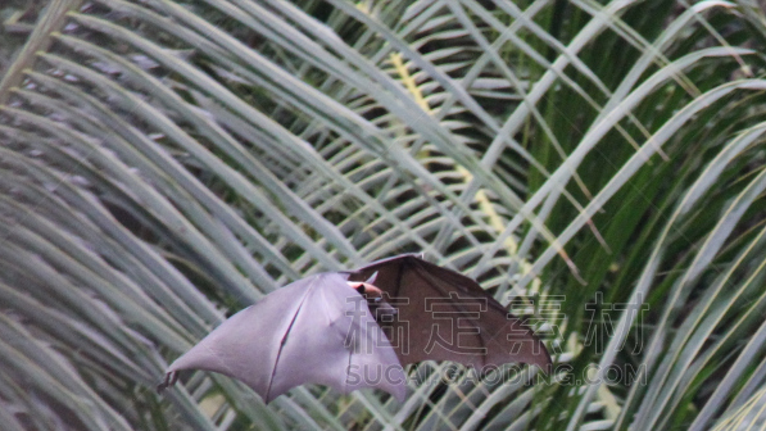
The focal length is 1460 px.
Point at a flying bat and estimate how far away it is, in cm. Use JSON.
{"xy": [362, 331], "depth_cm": 313.6}
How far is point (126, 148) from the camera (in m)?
2.80
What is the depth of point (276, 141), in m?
2.86
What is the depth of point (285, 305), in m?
3.14
